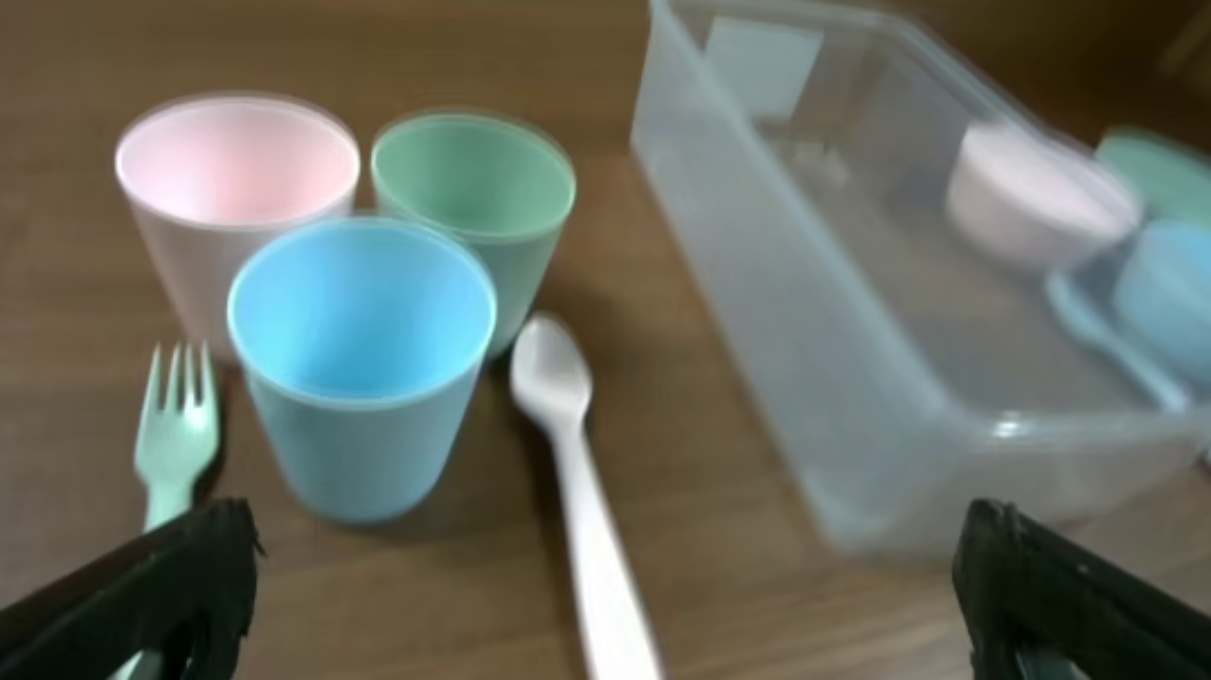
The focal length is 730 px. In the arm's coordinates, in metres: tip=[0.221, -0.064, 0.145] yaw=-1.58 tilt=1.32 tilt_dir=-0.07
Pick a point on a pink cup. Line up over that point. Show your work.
Pink cup: pixel (239, 163)
Spot straight below the gripper: below the picture
Error right in the picture ~ -0.125 m
Error up in the picture ~ 0.193 m
Picture right, in the arm's axes = (cos(yaw), sin(yaw)) = (cos(-1.58), sin(-1.58)) = (-0.009, -1.000)
Picture up, in the arm's axes = (-sin(yaw), cos(yaw)) = (1.000, -0.009)
Move = error right * picture right + error up * picture up = -0.125 * (-0.009, -1.000) + 0.193 * (1.000, -0.009) = (0.194, 0.123) m
New position = tip + move = (0.221, -0.064) + (0.194, 0.123) = (0.415, 0.059) m
Distance to move = sqrt(0.194**2 + 0.123**2) = 0.230 m
Already lined up (within 0.02 m)? 0.230 >= 0.02, so no
